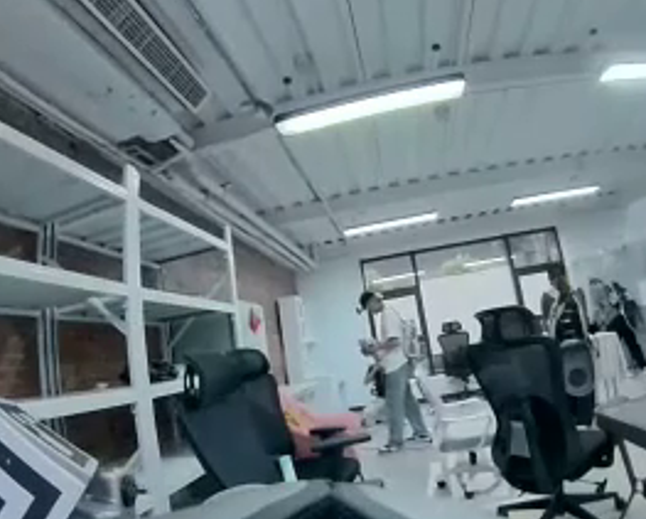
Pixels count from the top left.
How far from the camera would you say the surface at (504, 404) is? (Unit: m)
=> 1.432 meters.
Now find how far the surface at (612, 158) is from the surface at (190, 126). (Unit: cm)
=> 429.3 centimeters.
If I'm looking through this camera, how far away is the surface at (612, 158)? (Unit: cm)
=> 347.5 centimeters.
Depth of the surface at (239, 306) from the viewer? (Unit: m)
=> 2.256 meters.
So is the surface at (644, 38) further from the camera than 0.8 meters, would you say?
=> Yes.
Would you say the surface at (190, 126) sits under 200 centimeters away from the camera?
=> No.
